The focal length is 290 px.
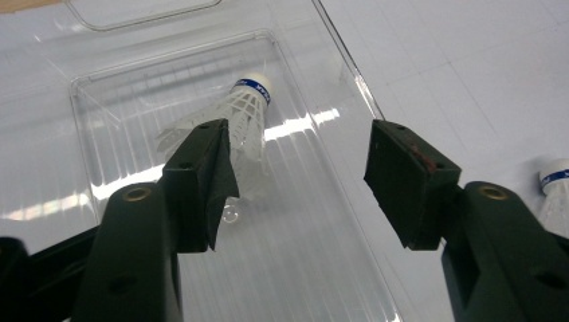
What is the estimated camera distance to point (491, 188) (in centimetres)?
7.7

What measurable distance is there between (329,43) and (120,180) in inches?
7.19

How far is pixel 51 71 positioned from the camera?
0.670 ft

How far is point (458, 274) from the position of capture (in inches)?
2.83

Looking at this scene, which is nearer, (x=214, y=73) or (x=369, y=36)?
(x=214, y=73)

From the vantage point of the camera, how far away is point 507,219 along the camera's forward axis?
66 mm

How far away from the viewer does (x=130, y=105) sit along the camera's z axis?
0.20 metres

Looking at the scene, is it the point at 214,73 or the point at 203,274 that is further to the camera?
the point at 214,73

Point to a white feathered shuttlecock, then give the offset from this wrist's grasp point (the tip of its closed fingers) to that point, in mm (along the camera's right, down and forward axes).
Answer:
[244, 112], offset (-28, -24, 64)

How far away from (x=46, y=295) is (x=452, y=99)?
10.12 inches

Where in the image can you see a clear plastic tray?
(321, 269)

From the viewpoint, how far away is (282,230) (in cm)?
18.5

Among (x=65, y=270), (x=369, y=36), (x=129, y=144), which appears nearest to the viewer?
(x=65, y=270)

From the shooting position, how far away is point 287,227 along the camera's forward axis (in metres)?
0.19

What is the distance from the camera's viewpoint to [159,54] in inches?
8.49

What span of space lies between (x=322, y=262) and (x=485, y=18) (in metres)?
0.25

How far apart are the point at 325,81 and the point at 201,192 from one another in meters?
0.17

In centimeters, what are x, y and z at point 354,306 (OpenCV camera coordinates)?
(4.2, 8.8, 17.5)

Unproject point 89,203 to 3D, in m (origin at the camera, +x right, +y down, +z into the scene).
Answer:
(-0.122, 0.026, 0.180)
